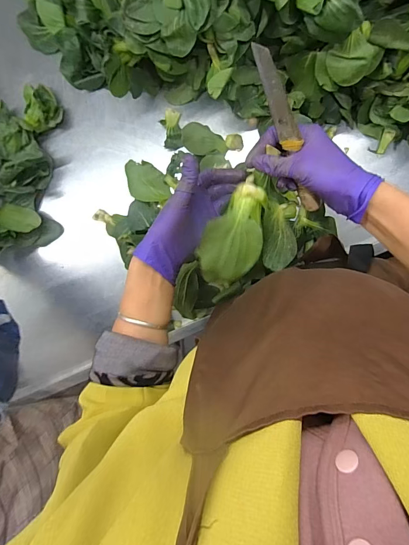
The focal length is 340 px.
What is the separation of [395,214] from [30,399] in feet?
2.117

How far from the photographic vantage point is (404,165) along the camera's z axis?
1.704 feet

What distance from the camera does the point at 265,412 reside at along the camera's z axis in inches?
7.84

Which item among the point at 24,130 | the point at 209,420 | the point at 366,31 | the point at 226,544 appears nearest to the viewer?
the point at 226,544

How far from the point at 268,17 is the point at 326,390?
17.62 inches

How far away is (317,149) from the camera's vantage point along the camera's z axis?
1.112 ft

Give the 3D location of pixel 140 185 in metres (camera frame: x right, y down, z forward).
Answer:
(-0.112, -0.155, 0.593)

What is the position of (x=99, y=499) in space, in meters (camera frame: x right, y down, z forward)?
(-0.056, 0.122, 0.206)

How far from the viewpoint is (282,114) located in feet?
1.084

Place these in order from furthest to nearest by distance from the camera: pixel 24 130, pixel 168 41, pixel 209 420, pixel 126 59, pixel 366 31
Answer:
pixel 24 130 > pixel 126 59 > pixel 168 41 > pixel 366 31 > pixel 209 420

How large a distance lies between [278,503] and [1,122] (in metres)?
0.682

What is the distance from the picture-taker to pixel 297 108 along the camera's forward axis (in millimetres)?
482

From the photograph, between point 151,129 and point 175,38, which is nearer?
point 175,38

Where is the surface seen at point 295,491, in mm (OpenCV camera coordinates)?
(43, 100, 165)

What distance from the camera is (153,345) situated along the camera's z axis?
0.401 metres

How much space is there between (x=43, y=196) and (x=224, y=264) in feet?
1.387

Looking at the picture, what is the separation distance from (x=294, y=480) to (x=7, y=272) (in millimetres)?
644

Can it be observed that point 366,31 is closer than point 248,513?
No

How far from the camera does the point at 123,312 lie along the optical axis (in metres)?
0.423

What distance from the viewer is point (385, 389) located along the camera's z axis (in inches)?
7.23

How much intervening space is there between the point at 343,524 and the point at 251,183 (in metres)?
0.321

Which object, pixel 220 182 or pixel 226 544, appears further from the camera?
pixel 220 182

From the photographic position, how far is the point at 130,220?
1.924 ft
